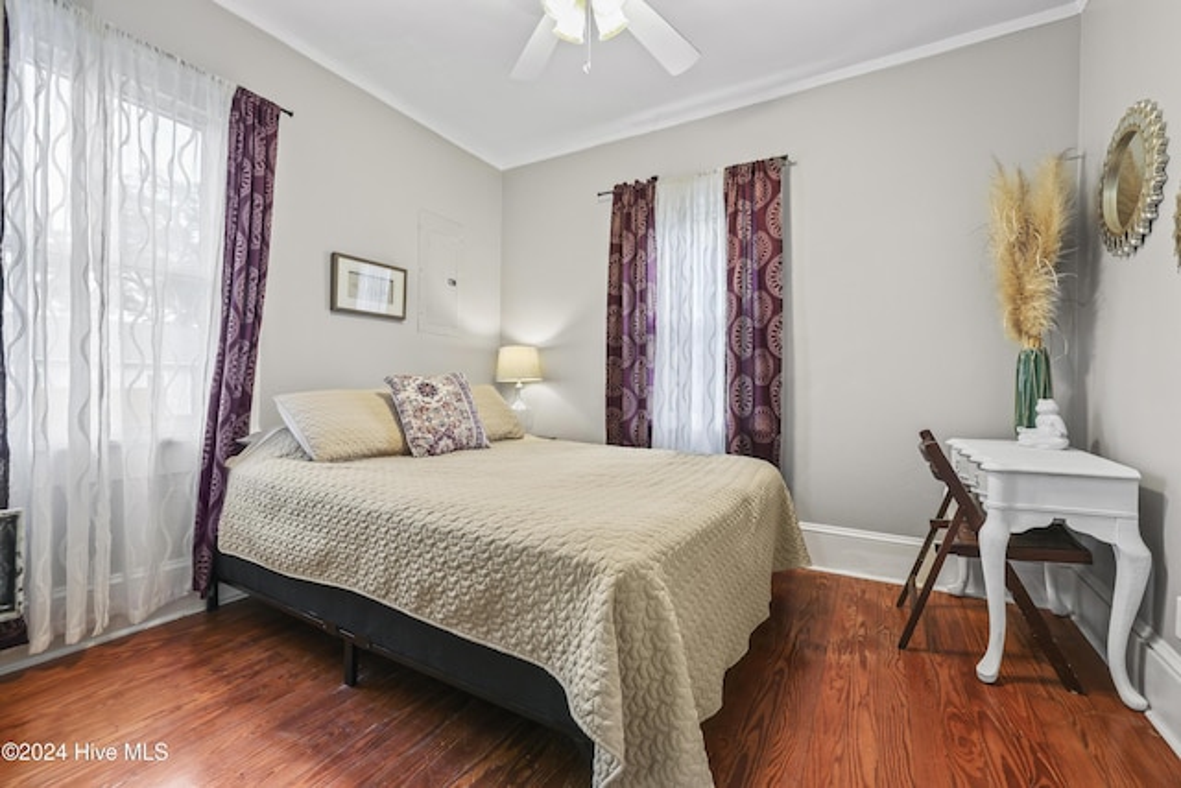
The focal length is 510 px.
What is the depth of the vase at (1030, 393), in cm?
208.6
